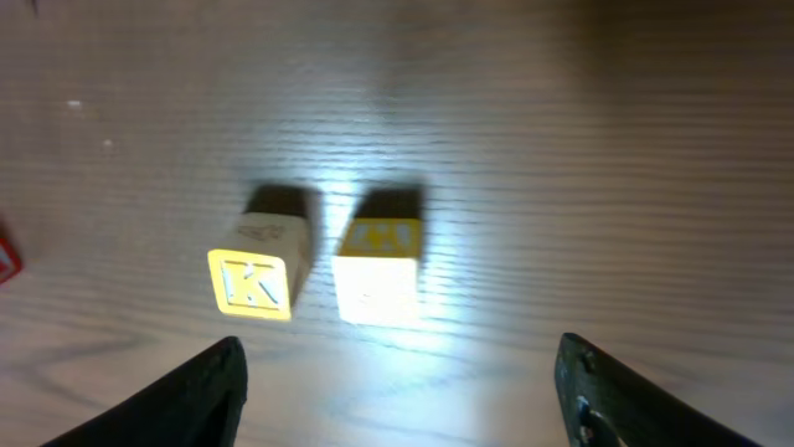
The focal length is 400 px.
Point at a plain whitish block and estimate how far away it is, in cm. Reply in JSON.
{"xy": [376, 260], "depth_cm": 14.0}
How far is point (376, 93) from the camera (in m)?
0.142
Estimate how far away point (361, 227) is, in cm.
15.8
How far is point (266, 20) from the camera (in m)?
0.135
